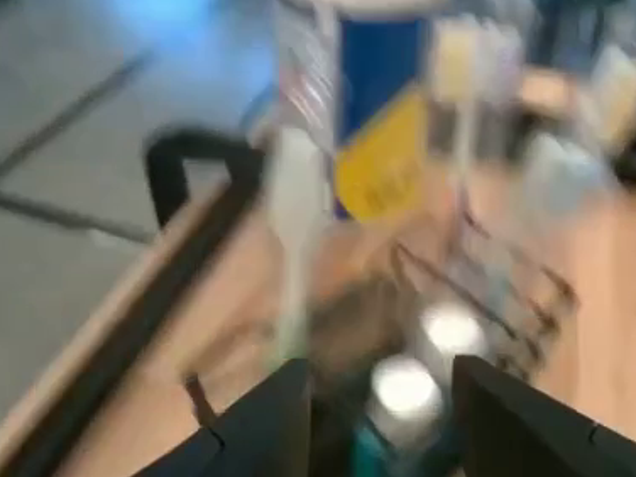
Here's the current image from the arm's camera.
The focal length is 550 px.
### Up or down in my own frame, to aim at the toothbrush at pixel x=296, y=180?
up

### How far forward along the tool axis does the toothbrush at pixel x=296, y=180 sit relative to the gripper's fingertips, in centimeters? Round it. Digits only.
6

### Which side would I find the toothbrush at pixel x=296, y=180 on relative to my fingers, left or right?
left

